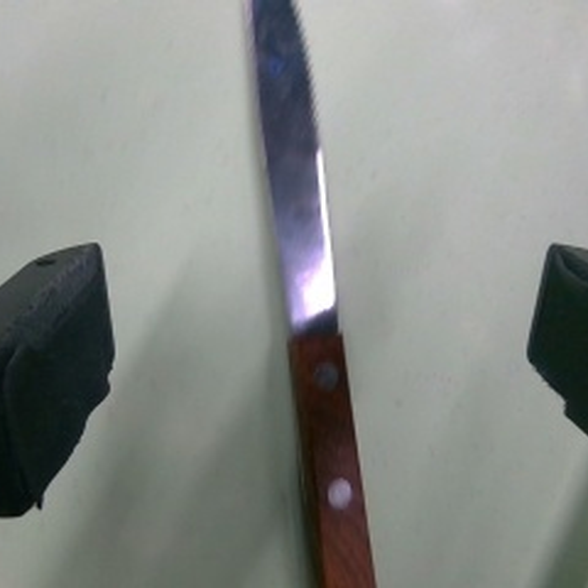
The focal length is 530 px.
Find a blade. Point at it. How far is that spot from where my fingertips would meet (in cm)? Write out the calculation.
Where the fingertips would meet: pixel (331, 303), depth ≈ 11.2 cm
Blade: pixel (290, 140), depth ≈ 14.0 cm
Ahead = object depth − fingertip depth = 14.0 − 11.2 = 2.8 cm
Right of the fingertips ≈ -0.8 cm
Down from the fingertips ≈ -4.2 cm
Total distance = √(ahead² + right² + down²) = √(2.8² + (-0.8)² + (-4.2)²) = 5.1 cm
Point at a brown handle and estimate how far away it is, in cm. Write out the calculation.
Location: (331, 486)
Edge pixels: (302, 466), (356, 459)
Span in the image = √((356 − 302)² + (466 − 459)²) = 54 px
Actual span ≈ 1.3 cm
Depth = focal length × actual span ÷ span in the image = 530 × 1.3 ÷ 54 = 12.8 cm
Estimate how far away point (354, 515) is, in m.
0.129
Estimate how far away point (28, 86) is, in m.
0.124
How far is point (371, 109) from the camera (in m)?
0.146
